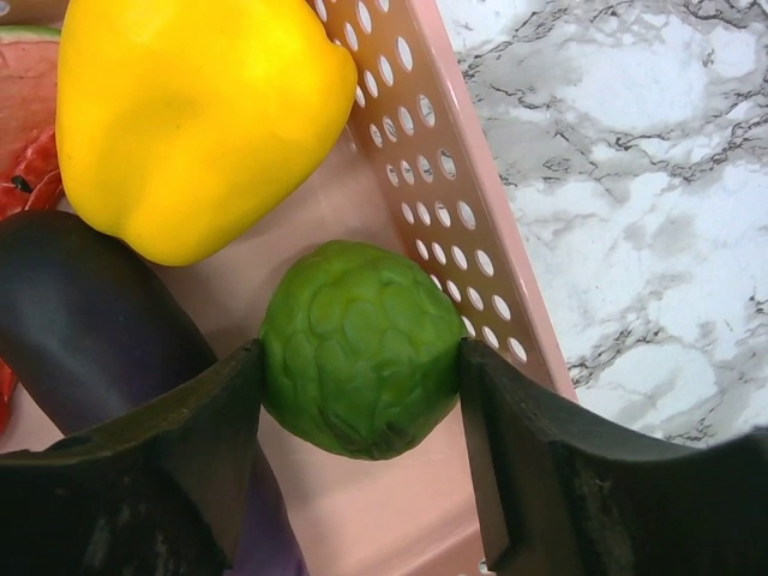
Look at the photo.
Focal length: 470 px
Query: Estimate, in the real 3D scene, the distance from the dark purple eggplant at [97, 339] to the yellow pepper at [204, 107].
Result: About 7.2 centimeters.
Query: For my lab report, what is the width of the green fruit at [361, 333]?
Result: About 6.1 centimeters.
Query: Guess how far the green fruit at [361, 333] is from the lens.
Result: About 13.1 centimeters.
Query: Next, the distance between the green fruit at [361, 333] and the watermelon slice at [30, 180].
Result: About 11.6 centimeters.
